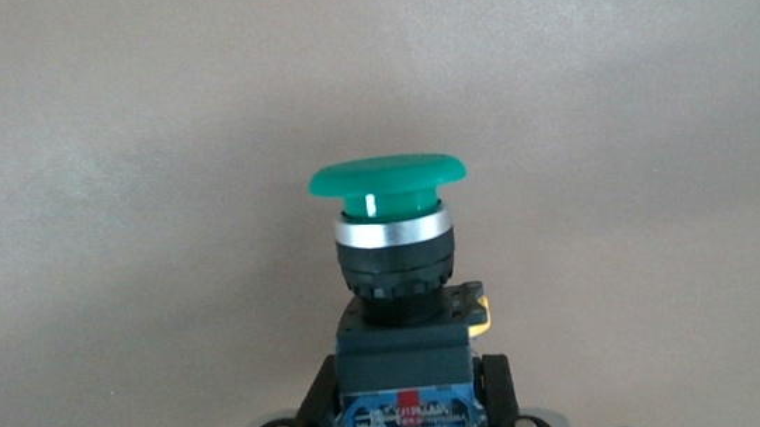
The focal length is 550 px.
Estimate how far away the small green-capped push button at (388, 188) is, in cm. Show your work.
Physical size: about 3.1 cm
Edge pixels: (318, 196), (447, 183)
Size in the image = sqrt((447 - 318)^2 + (196 - 183)^2) = 130 px
Depth = focal length * physical size / size in the image = 550 * 3.1 / 130 = 13.1 cm
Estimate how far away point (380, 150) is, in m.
0.26
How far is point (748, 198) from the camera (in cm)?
27.5
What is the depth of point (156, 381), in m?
0.28
